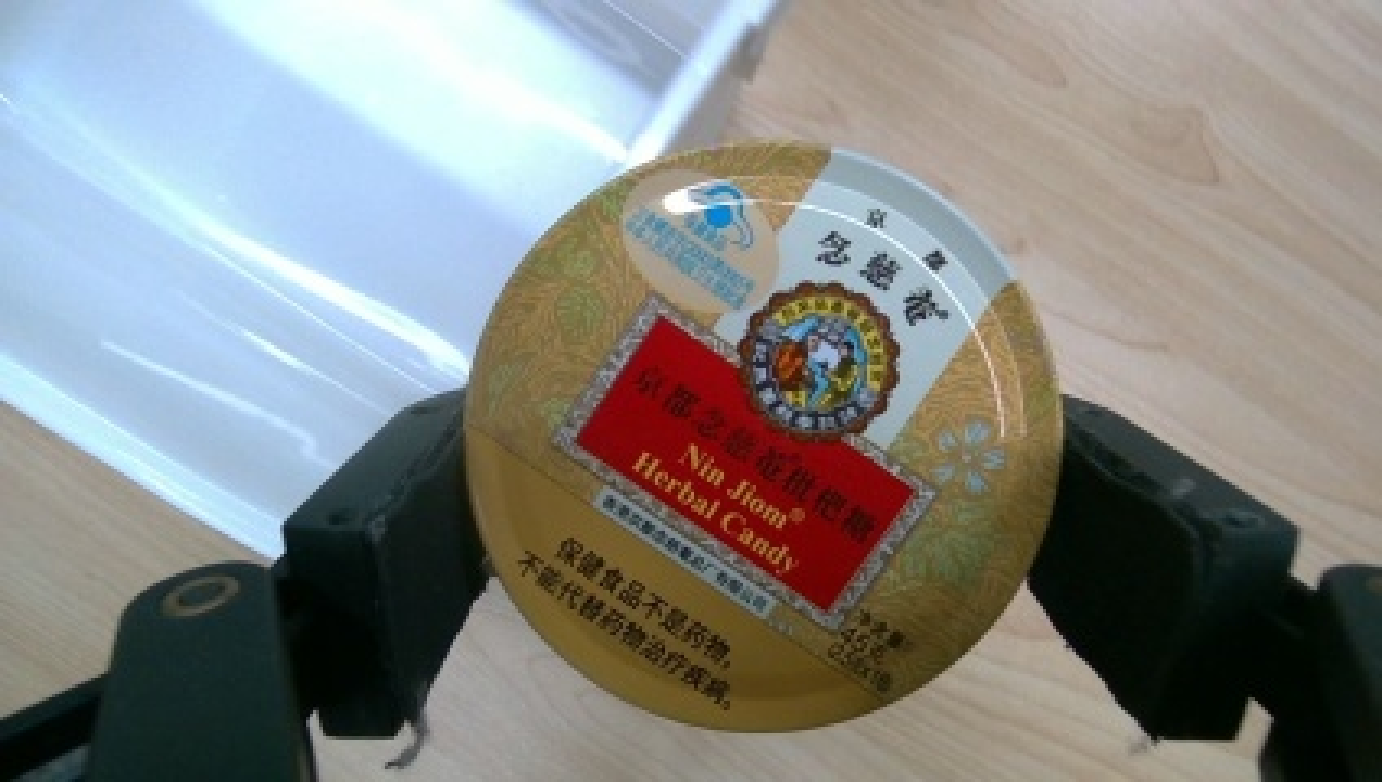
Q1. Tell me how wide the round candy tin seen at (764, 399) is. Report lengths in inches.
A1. About 2.6 in.

